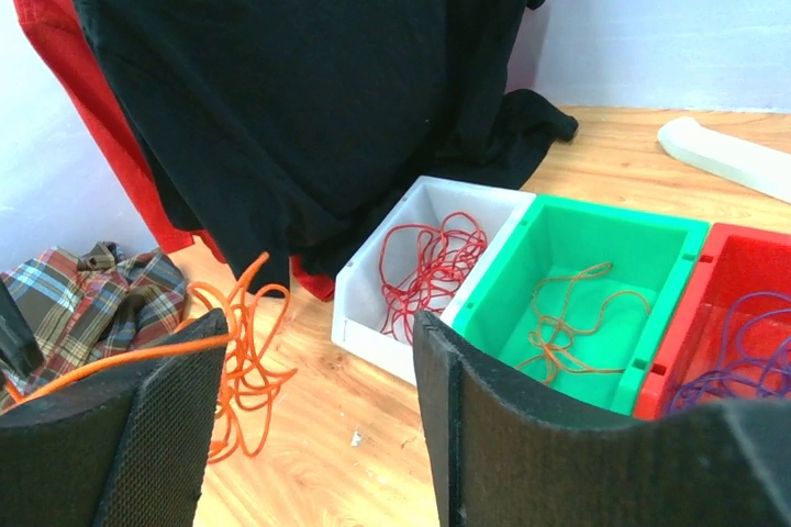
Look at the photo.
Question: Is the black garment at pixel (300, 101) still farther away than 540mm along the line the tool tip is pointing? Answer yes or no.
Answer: no

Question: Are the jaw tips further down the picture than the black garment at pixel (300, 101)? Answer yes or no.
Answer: Yes.

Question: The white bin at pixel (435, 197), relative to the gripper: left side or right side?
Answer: Easy: right.

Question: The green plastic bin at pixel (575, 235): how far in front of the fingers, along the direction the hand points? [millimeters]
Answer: 186mm in the pointing direction.

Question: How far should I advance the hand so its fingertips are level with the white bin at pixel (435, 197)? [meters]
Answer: About 0.269m.

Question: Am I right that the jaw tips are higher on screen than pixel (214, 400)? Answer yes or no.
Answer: Yes.

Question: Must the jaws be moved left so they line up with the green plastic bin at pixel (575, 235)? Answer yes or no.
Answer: no

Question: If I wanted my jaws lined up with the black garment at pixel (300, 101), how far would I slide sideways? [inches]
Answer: Roughly 1.1in left.

